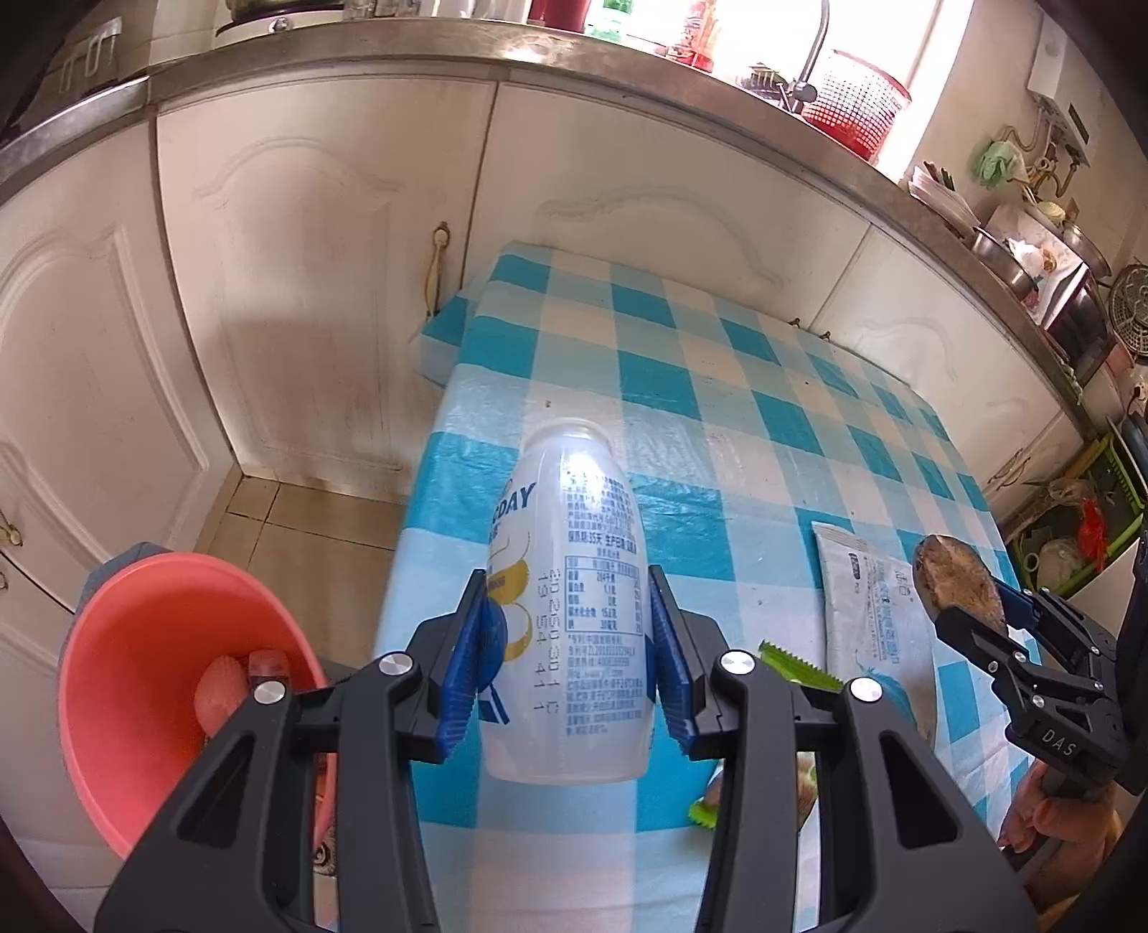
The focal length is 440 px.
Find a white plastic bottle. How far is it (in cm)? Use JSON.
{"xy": [564, 669], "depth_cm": 8.3}
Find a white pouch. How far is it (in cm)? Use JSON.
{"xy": [879, 629], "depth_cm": 18.6}
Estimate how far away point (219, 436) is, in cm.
59.0
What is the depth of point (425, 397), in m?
0.555
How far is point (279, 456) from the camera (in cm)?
65.3
